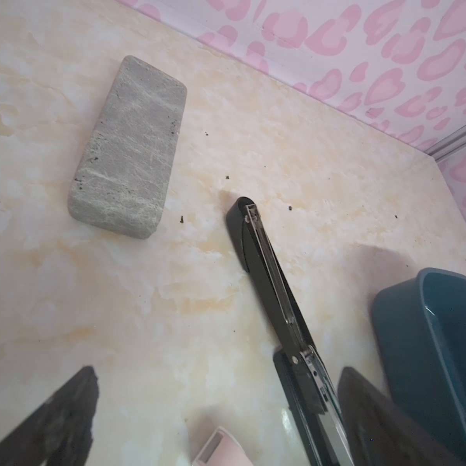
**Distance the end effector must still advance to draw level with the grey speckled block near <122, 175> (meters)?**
approximately 0.133 meters

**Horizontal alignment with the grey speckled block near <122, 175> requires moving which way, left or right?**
left

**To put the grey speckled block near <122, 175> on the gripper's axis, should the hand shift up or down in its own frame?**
up

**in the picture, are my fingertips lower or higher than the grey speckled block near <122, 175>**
lower

